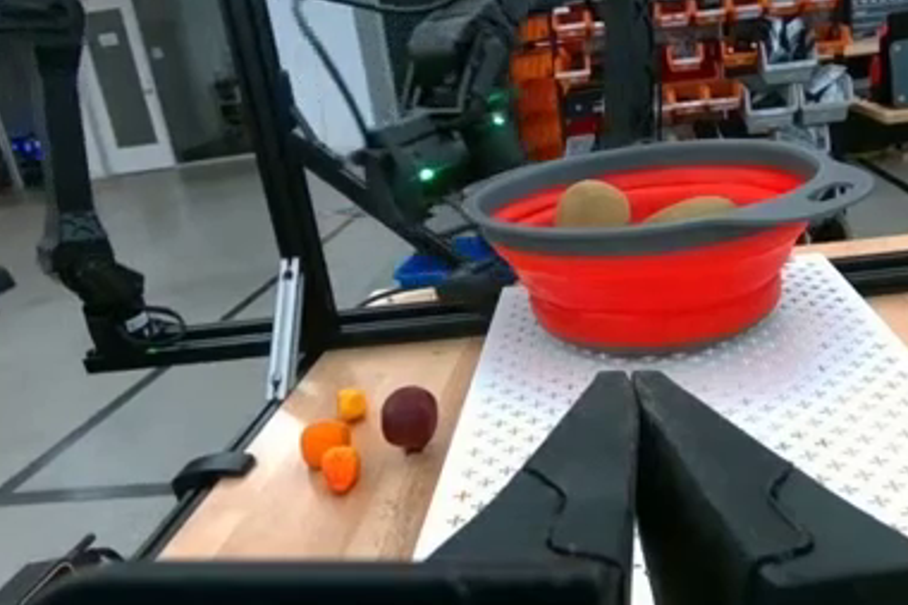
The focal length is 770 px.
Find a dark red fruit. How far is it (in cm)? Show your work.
Position in the image: (412, 417)
Edges: (409, 386), (409, 450)
Size in the image = 450 - 386 = 64 px
Physical size ≈ 5.0 cm
Distance from the camera = focal length · physical size / size in the image = 770 · 5.0 / 64 = 60.2 cm
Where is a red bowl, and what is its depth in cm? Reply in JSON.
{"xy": [646, 288], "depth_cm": 36.5}
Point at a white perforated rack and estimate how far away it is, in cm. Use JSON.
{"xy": [816, 381], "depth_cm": 35.5}
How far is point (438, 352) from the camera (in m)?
0.802
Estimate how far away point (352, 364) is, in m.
0.803
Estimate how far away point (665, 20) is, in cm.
240.0
